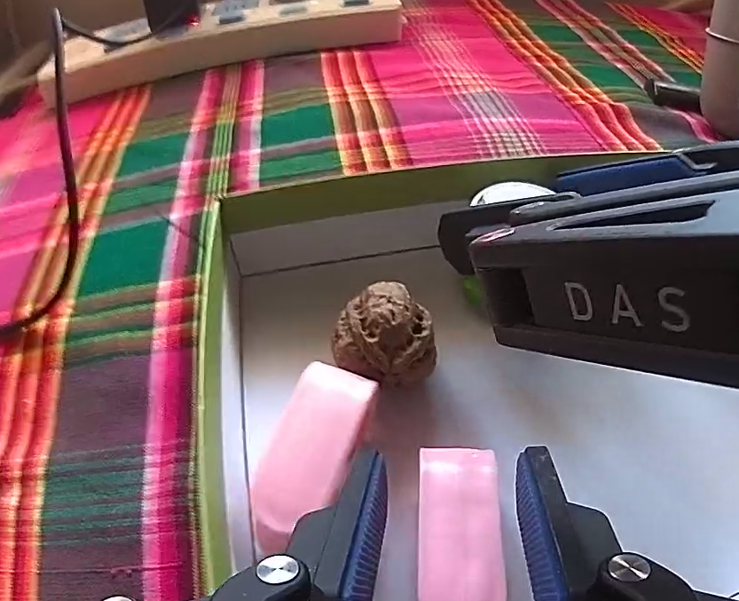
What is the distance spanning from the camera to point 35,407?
15.9cm

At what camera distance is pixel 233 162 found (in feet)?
0.795

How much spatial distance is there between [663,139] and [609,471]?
196 mm

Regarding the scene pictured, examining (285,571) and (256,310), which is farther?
(256,310)

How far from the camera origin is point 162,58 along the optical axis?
0.315 metres

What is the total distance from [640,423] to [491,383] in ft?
0.150

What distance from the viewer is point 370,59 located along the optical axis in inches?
12.33

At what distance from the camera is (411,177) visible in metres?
0.170

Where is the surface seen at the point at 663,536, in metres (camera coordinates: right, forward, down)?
(0.075, 0.118, 0.062)

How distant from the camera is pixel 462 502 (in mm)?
108

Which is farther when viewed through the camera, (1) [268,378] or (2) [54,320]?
(2) [54,320]

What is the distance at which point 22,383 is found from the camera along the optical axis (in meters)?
0.165

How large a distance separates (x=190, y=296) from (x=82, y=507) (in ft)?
0.267

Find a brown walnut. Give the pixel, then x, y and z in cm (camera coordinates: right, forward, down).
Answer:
(386, 332), at (0.4, 13.8, 0.8)

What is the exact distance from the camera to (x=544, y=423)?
144 mm

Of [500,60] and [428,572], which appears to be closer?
[428,572]

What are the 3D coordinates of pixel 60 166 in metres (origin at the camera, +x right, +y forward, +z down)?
(-0.172, 0.260, -0.074)

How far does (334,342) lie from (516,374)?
0.178 feet
